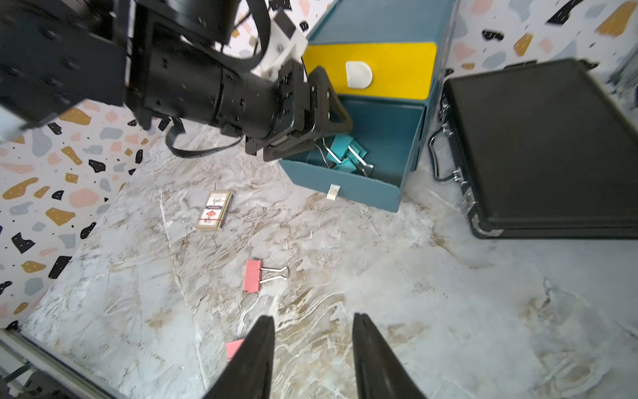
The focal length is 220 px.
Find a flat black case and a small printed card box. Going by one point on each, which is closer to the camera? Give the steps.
Flat black case: at (546, 144), depth ≈ 31.7 cm
Small printed card box: at (215, 210), depth ≈ 48.6 cm
Compare the depths: 31.7 < 48.6
Answer: flat black case
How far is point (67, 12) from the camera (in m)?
0.11
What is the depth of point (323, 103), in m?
0.22
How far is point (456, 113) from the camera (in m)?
0.39
